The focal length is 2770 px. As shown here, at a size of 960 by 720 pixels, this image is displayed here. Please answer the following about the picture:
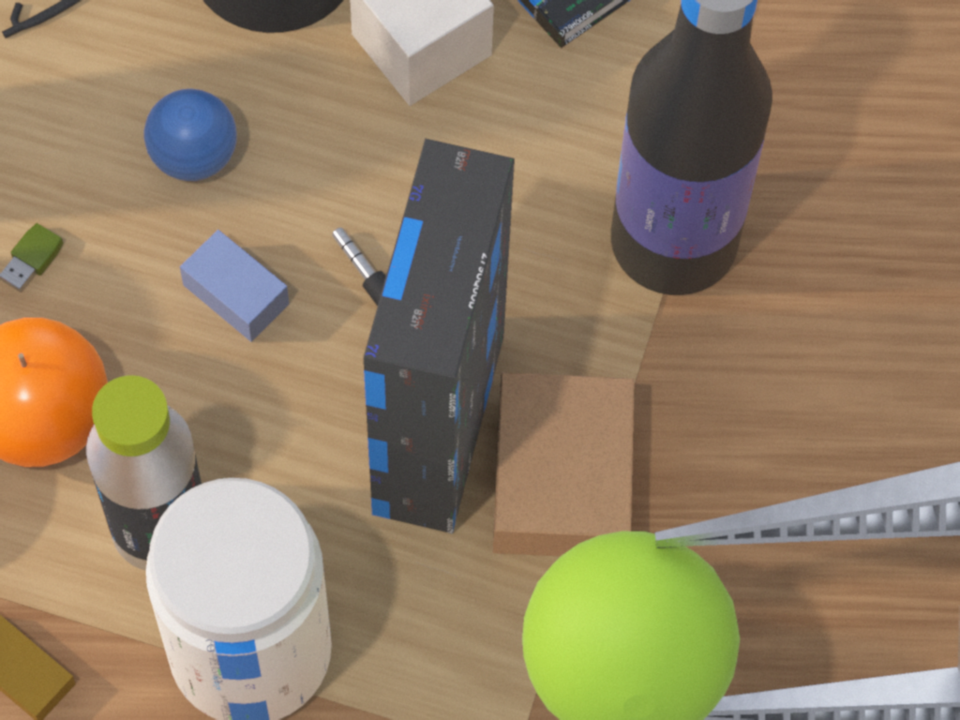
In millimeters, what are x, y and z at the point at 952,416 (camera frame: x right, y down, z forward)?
(215, 26, 1260)

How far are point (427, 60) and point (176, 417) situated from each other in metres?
0.242

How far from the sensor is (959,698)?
3.597 ft

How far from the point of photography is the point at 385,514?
122.9 centimetres

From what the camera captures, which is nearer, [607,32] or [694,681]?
[694,681]

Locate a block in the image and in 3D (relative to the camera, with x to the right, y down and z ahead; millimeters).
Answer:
[234, 285], at (-111, -34, 1255)

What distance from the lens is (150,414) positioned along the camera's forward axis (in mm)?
1106

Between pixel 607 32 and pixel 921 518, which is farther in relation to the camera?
pixel 607 32

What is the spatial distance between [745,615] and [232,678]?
238mm

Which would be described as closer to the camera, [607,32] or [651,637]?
[651,637]

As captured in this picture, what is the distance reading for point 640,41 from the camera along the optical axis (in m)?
1.333

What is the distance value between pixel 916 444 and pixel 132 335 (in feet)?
1.181

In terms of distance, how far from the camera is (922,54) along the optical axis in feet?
4.377

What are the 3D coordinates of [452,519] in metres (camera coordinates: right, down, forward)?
(-0.012, 0.070, 1.214)

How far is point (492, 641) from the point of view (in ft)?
3.978

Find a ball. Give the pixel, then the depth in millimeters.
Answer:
(190, 134), 1263 millimeters

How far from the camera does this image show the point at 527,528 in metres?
1.201

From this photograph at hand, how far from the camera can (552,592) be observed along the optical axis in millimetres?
1056

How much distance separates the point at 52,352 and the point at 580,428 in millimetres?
233
